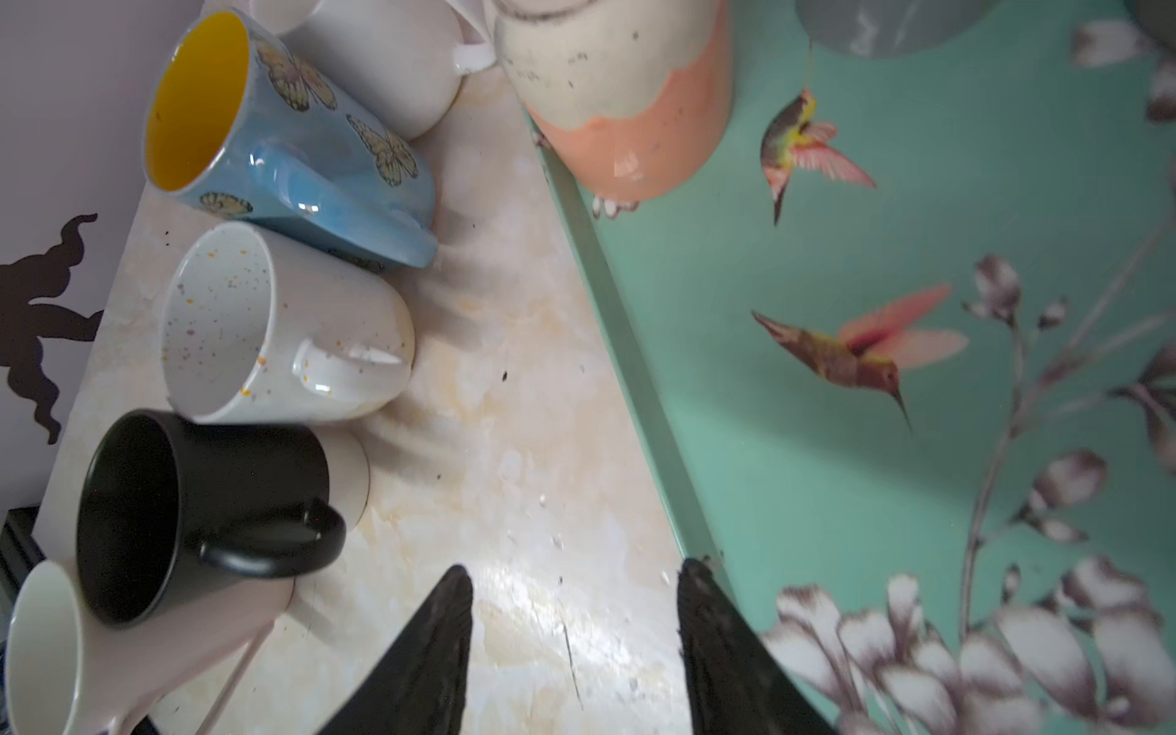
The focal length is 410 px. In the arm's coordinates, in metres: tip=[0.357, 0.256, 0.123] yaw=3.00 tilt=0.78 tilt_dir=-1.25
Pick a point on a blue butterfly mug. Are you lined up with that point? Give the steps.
Blue butterfly mug: pixel (263, 146)
Where the gripper would land if it went straight down: (661, 512)
Gap right in the picture ≈ -0.135 m
Gap up in the picture ≈ 0.144 m
Picture right, in the arm's axes = (cos(yaw), sin(yaw)) = (cos(3.00), sin(3.00)) = (-0.990, 0.141)
Picture up, in the arm's axes = (-sin(yaw), cos(yaw)) = (-0.141, -0.990)
Move = gap right × picture right + gap up × picture up = -0.135 × (-0.990, 0.141) + 0.144 × (-0.141, -0.990) = (0.113, -0.162) m
Goal = tip + move = (0.357, 0.256) + (0.113, -0.162) = (0.470, 0.094) m
Length of the move = √(0.113² + (-0.162)²) = 0.198 m
Lined up (within 0.02 m)? 0.198 ≥ 0.02, so no
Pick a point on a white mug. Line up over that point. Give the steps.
White mug: pixel (288, 338)
Where the gripper would land if it went straight down: (661, 512)
Gap right in the picture ≈ -0.139 m
Gap up in the picture ≈ 0.072 m
Picture right, in the arm's axes = (cos(yaw), sin(yaw)) = (cos(3.00), sin(3.00)) = (-0.990, 0.141)
Picture up, in the arm's axes = (-sin(yaw), cos(yaw)) = (-0.141, -0.990)
Move = gap right × picture right + gap up × picture up = -0.139 × (-0.990, 0.141) + 0.072 × (-0.141, -0.990) = (0.127, -0.091) m
Goal = tip + move = (0.357, 0.256) + (0.127, -0.091) = (0.484, 0.165) m
Length of the move = √(0.127² + (-0.091)²) = 0.156 m
Lined up to begin with (within 0.02 m)? 0.156 ≥ 0.02, so no
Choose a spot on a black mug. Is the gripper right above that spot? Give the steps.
Black mug: pixel (206, 509)
Where the gripper would land if it went straight down: (661, 512)
Gap right in the picture ≈ -0.174 m
Gap up in the picture ≈ 0.006 m
Picture right, in the arm's axes = (cos(yaw), sin(yaw)) = (cos(3.00), sin(3.00)) = (-0.990, 0.141)
Picture up, in the arm's axes = (-sin(yaw), cos(yaw)) = (-0.141, -0.990)
Move = gap right × picture right + gap up × picture up = -0.174 × (-0.990, 0.141) + 0.006 × (-0.141, -0.990) = (0.171, -0.030) m
Goal = tip + move = (0.357, 0.256) + (0.171, -0.030) = (0.528, 0.226) m
Length of the move = √(0.171² + (-0.030)²) = 0.174 m
Lined up (within 0.02 m)? 0.174 ≥ 0.02, so no
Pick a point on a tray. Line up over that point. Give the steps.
Tray: pixel (1014, 157)
Where the gripper would land if it went straight down: (661, 512)
Gap right in the picture ≈ 0.142 m
Gap up in the picture ≈ 0.126 m
Picture right, in the arm's axes = (cos(yaw), sin(yaw)) = (cos(3.00), sin(3.00)) = (-0.990, 0.141)
Picture up, in the arm's axes = (-sin(yaw), cos(yaw)) = (-0.141, -0.990)
Move = gap right × picture right + gap up × picture up = 0.142 × (-0.990, 0.141) + 0.126 × (-0.141, -0.990) = (-0.158, -0.105) m
Goal = tip + move = (0.357, 0.256) + (-0.158, -0.105) = (0.199, 0.151) m
Length of the move = √((-0.158)² + (-0.105)²) = 0.190 m
Lined up to begin with (within 0.02 m)? 0.190 ≥ 0.02, so no
